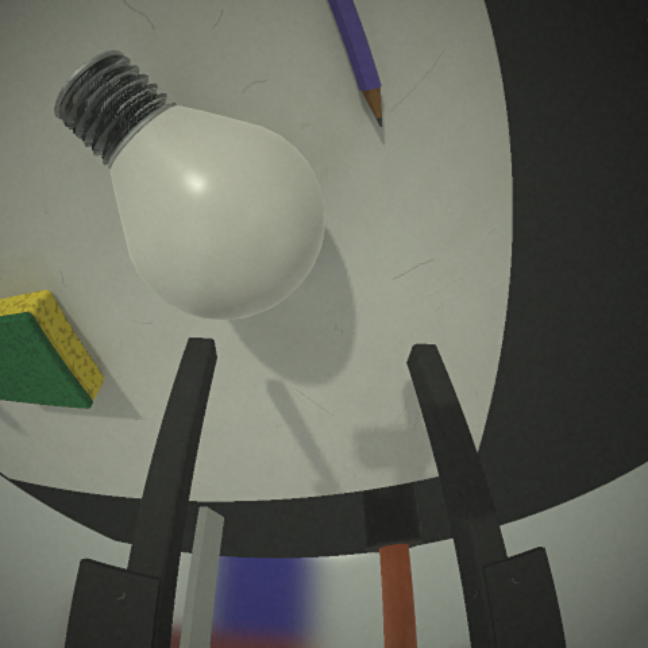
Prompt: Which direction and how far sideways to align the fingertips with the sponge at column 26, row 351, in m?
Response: 0.152 m to the left, approximately.

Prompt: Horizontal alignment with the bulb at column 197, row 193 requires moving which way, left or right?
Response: I'd say left.

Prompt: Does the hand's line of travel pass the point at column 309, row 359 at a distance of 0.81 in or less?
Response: No.

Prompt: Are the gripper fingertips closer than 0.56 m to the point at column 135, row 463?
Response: Yes.

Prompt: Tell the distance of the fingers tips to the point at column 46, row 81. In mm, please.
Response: Distance is 149 mm.

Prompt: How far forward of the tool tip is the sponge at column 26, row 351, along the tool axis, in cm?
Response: About 1.6 cm along the axis.

